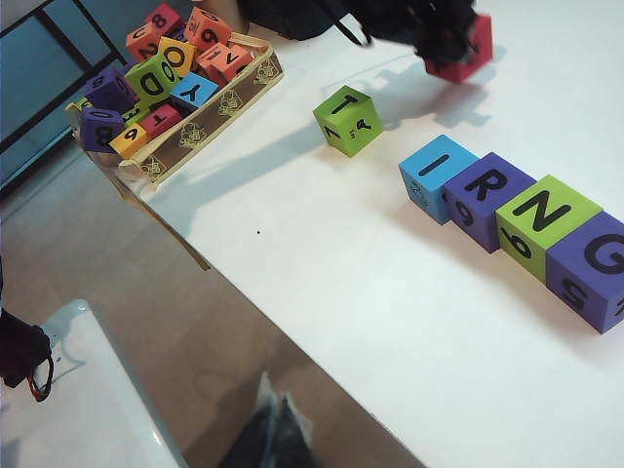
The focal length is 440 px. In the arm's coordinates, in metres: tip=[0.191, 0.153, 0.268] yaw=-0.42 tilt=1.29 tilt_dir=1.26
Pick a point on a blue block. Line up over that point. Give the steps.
Blue block: at (441, 160)
Spot straight below the gripper: below the image
Offset right in the image ~ 0.048 m
Offset up in the image ~ 0.270 m
Image right, in the arm's axes = (cos(yaw), sin(yaw)) = (cos(-0.42), sin(-0.42)) = (0.913, -0.408)
Image up, in the arm's axes = (-sin(yaw), cos(yaw)) = (0.408, 0.913)
Move = offset right * image right + offset up * image up = 0.048 * (0.913, -0.408) + 0.270 * (0.408, 0.913) = (0.154, 0.227) m
Target = tip + move = (0.191, 0.153) + (0.154, 0.227) = (0.345, 0.380) m
Distance to move = sqrt(0.154**2 + 0.227**2) = 0.274 m
Lined up to begin with (within 0.02 m)? 0.274 >= 0.02, so no
